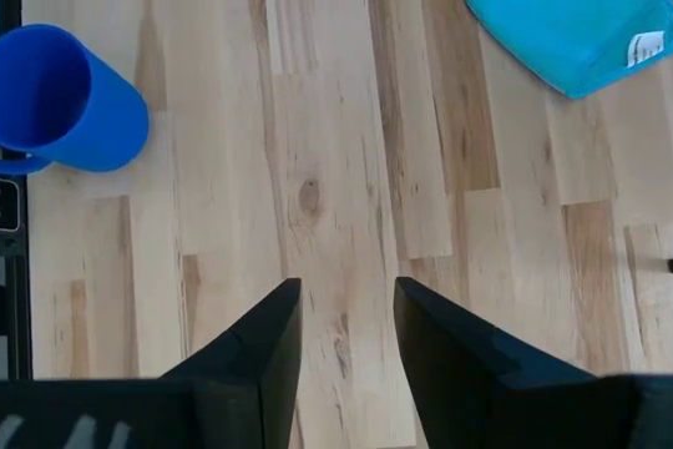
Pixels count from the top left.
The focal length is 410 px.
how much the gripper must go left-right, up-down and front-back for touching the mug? left: 0.220 m, then up: 0.036 m, then forward: 0.248 m
